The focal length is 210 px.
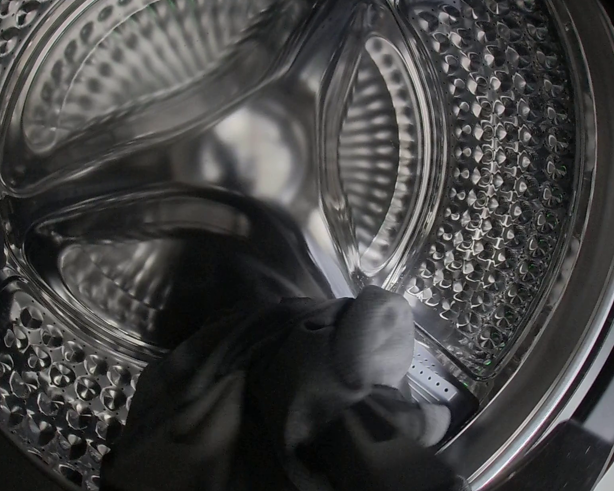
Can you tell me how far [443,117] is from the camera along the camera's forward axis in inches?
8.92

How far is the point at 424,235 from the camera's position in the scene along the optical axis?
0.28 meters

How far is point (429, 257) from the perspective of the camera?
27.1 centimetres

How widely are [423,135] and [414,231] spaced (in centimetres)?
13.7

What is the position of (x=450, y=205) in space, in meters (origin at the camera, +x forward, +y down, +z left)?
(0.252, -0.055, -0.192)

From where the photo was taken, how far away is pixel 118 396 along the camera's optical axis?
0.12 m

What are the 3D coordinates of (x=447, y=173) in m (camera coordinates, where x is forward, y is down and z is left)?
(0.250, -0.098, -0.191)

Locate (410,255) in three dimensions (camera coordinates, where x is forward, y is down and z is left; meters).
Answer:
(0.293, 0.013, -0.152)

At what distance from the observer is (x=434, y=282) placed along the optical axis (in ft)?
0.83

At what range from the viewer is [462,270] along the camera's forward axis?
0.746 ft

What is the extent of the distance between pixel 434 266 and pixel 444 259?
0.02 m

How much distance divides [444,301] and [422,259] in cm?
6.7

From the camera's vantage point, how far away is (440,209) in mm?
266

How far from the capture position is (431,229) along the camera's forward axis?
27.5cm

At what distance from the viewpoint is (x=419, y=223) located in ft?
0.95
